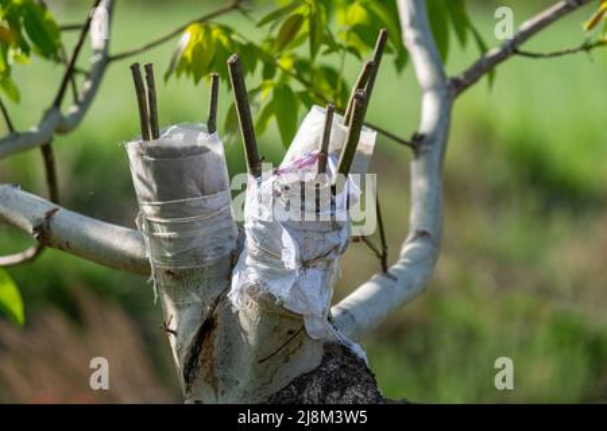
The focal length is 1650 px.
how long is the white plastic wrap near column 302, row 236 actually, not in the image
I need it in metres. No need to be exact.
0.2
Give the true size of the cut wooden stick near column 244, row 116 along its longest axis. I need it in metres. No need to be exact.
0.1
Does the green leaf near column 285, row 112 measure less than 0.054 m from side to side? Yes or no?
Yes
